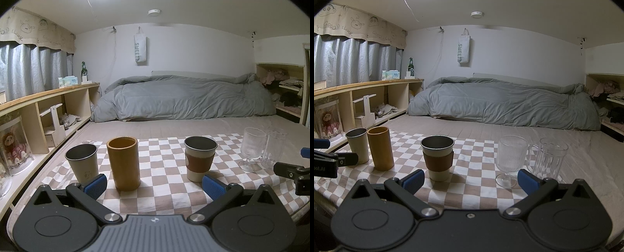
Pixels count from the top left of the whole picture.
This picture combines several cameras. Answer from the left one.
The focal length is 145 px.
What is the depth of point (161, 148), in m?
0.55
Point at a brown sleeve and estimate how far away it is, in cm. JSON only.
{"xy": [199, 160], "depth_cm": 32.9}
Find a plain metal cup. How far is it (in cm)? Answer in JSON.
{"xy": [82, 162], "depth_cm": 29.2}
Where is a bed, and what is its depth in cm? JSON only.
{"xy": [193, 124], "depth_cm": 106.2}
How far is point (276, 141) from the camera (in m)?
0.33
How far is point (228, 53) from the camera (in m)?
1.34
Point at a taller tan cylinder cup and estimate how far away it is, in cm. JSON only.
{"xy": [124, 163], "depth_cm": 31.0}
